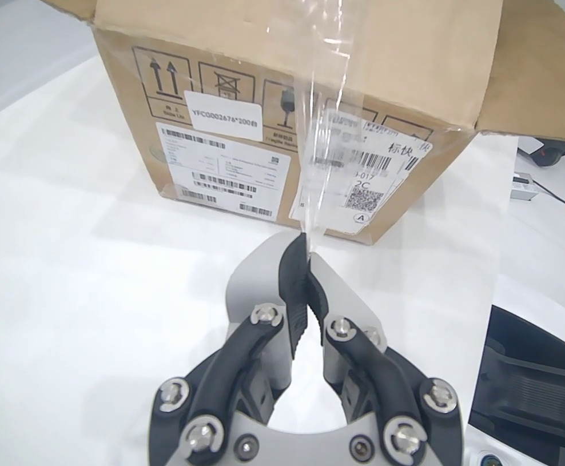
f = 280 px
Question: Compute the depth of the spot at (508, 289) in camera coordinates.
Answer: Estimated at 67.4 cm.

Question: Give an estimate of the distance between the spot at (104, 88) and the spot at (508, 289).
Answer: approx 94.9 cm

Question: Check: the spot at (104, 88) nearer than 20 cm to camera?
Answer: No.

Question: how far between the spot at (70, 191) and the spot at (277, 1)
Answer: I get 25.5 cm.

Question: What's the distance to the spot at (236, 105) from the camera position?
Answer: About 18.2 cm from the camera.

